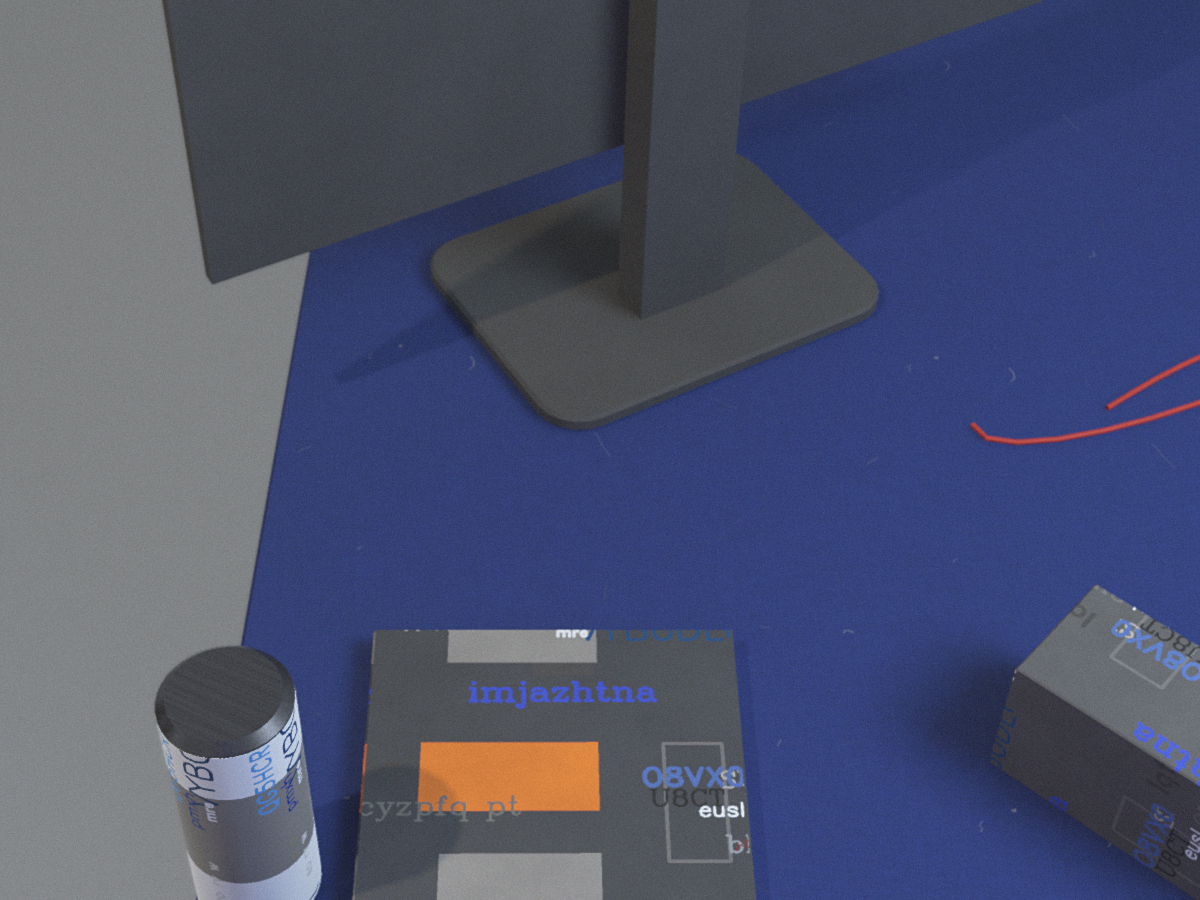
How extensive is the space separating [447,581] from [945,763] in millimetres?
255

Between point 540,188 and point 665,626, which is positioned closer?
point 665,626

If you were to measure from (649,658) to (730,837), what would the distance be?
103 mm

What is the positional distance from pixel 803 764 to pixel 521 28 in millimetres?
374

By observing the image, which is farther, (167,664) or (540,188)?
(167,664)

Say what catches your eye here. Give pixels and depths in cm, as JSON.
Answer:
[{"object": "can", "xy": [239, 775], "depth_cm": 72.2}]

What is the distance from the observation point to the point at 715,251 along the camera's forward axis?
1.065m

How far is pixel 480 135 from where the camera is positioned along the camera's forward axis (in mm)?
955

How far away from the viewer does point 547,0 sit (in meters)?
0.922

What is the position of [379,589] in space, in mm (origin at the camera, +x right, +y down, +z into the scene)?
(-108, 68, 941)

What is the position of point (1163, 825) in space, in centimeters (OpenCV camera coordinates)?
(24.0, 16.0, 81.7)

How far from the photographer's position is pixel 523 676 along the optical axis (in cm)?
88.9

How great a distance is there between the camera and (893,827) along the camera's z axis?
85.1 cm

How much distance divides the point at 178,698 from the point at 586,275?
0.444 m

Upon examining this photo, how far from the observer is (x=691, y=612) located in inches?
36.82

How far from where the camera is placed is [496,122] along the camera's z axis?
3.133ft

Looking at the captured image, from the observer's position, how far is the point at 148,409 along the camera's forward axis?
7.588 feet

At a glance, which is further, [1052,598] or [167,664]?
[167,664]
